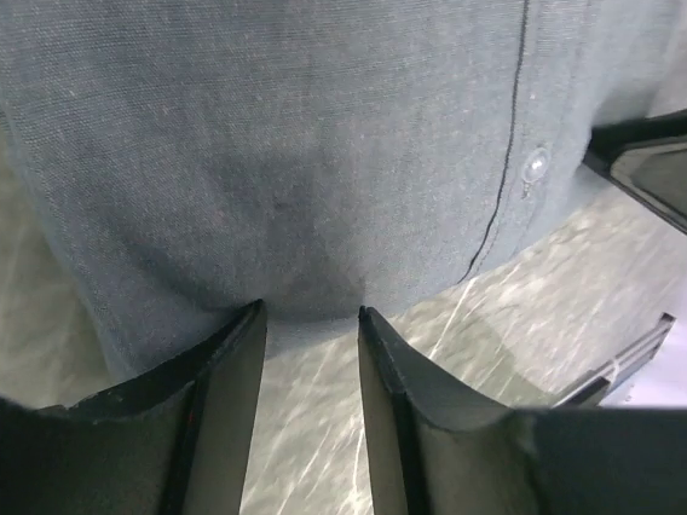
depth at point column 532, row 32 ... 0.16m.
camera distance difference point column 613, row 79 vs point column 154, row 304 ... 0.08m.
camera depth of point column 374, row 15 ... 0.12m.
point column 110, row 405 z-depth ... 0.07m.
